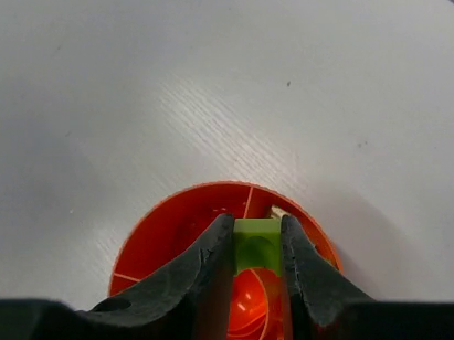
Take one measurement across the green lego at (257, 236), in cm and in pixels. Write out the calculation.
True span: about 1.6 cm
Opposite edges: (257, 219), (257, 267)
Span in the image = 267 - 219 = 48 px
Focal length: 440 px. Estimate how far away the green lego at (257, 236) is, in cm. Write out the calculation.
Distance from the camera = focal length * true span / span in the image = 440 * 1.6 / 48 = 14.7 cm
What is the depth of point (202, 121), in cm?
38.1
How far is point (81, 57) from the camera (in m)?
0.407
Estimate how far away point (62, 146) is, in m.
0.394
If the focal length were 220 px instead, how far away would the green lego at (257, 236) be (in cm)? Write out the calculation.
Distance from the camera = focal length * true span / span in the image = 220 * 1.6 / 48 = 7.3 cm
